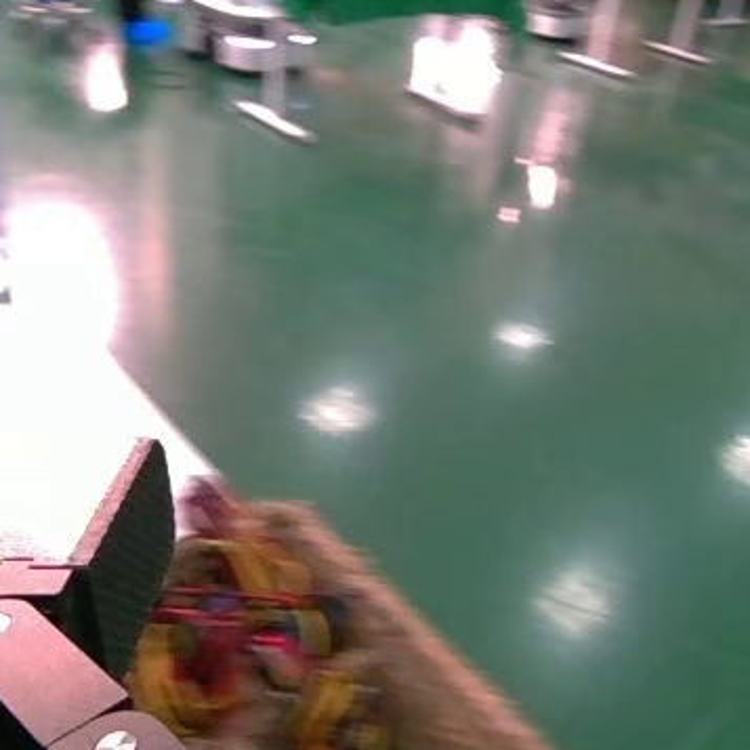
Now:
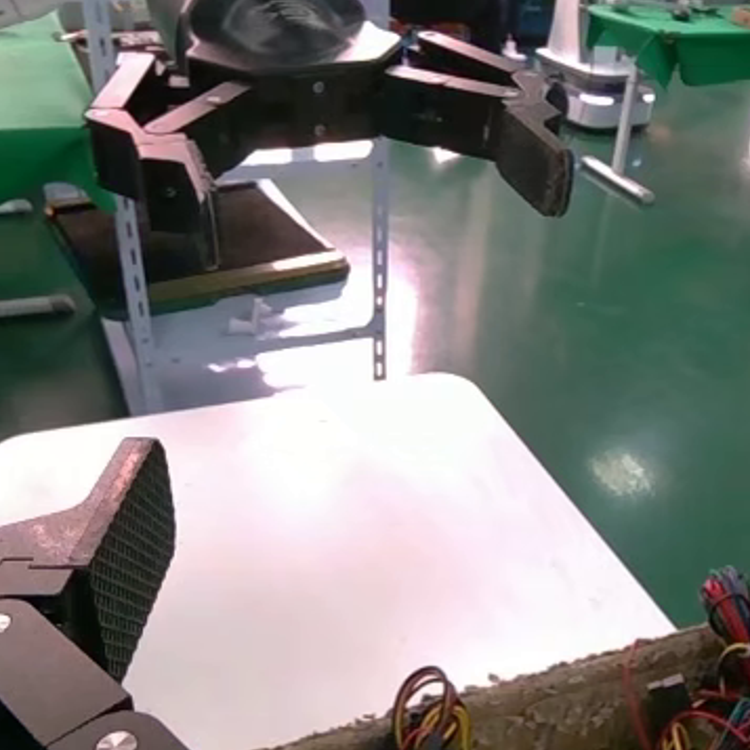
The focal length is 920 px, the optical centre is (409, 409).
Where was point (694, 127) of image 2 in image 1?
[358, 67]
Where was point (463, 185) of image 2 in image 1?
[123, 137]
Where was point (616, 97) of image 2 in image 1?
[270, 39]
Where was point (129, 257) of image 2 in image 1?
out of view
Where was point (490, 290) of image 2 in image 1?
[154, 244]
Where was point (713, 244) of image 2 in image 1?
[374, 181]
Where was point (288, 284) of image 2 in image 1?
out of view
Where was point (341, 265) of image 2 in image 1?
out of view
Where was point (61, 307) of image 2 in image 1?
out of view
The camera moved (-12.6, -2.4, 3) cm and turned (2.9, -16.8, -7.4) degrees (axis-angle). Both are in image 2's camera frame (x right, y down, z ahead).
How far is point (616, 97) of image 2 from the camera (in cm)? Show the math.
Match in image 1: (270, 39)
Lens distortion: small
Corrected for the turn = (270, 39) rotated by (-2.9, 16.8, 7.4) degrees = (587, 93)
Shift in x = 587 - 616 = -29 px
Pixels from centre = 587 - 409 = 178 px
Depth = (focal length × move right - pixels from centre × move ahead) / shift = (920 × (-12.6) - 178 × 3) / (-29) = (-11592 - 534) / (-29) = -12126 / (-29) = 418.1 cm
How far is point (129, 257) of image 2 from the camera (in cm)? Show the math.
Match in image 1: out of view, so can't triangulate
Estimated depth ≈ 151.2 cm
